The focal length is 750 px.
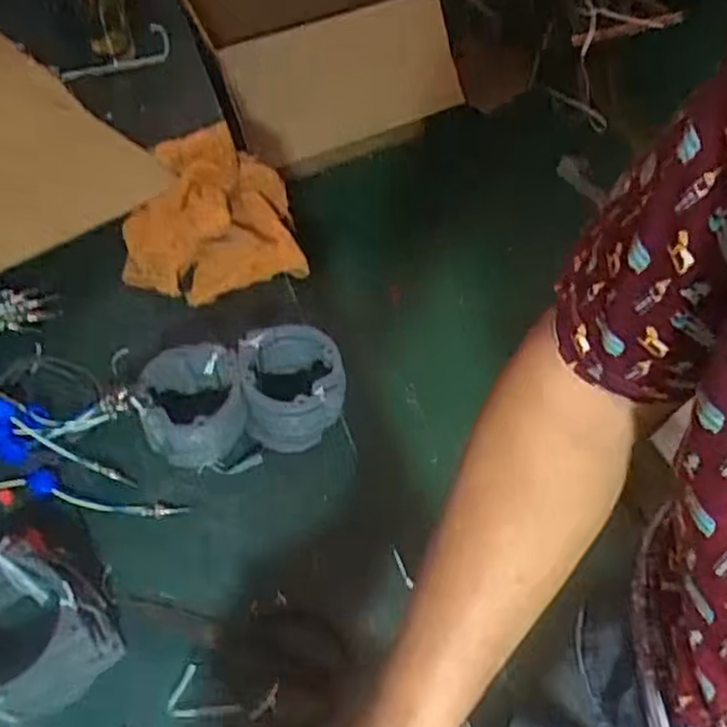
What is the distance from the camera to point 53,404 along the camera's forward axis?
2.670 ft

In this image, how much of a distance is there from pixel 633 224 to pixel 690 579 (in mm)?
151

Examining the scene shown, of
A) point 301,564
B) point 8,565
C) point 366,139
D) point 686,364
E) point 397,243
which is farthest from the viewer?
point 397,243

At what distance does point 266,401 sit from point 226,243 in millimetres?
238

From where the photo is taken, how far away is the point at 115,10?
109.2 cm

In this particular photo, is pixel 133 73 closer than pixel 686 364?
No

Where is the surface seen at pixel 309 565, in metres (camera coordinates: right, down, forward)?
(-0.051, 0.192, 0.709)

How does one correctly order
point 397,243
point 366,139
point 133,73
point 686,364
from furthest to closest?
point 397,243 > point 366,139 > point 133,73 > point 686,364

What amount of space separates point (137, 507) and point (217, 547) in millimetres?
90

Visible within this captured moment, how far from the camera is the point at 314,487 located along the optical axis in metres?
0.751

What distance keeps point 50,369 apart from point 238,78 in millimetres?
1024

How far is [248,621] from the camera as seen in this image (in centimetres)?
67.0

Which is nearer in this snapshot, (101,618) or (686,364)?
(686,364)

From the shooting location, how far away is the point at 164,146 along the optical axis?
98.4 centimetres

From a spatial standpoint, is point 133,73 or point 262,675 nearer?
point 262,675

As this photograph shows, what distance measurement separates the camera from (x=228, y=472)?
0.749 meters

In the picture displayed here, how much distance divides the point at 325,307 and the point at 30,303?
134.8 cm

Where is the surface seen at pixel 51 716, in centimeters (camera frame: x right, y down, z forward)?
(-25.9, 29.4, 62.1)

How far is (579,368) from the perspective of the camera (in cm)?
36.1

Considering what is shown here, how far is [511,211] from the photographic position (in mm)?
2229

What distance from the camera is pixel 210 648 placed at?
0.653m

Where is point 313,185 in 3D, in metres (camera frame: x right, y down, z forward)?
(-0.136, -0.483, 2.026)

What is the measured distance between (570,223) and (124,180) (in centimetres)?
160.1
